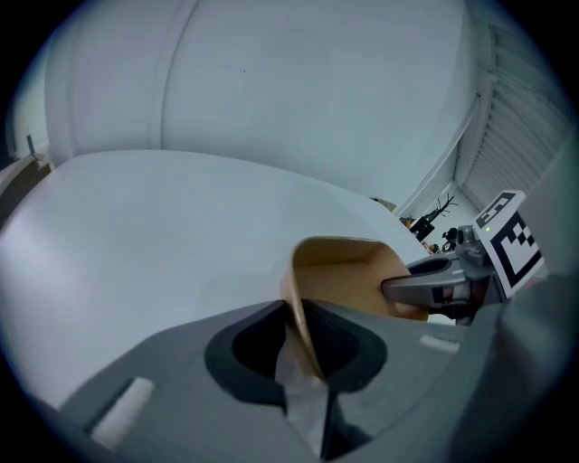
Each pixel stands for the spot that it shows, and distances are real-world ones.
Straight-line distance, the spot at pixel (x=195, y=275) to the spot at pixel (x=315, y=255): twelve centimetres.
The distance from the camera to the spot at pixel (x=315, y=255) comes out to fourteen centimetres.
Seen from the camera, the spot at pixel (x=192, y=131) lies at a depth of twenty-four centimetres.
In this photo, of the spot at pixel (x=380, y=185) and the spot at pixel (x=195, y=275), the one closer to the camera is the spot at pixel (x=195, y=275).
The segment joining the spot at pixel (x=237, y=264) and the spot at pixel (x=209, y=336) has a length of ten centimetres.
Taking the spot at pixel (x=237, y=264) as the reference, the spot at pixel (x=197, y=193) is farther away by four centimetres.
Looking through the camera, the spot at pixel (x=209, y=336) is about five centimetres away.
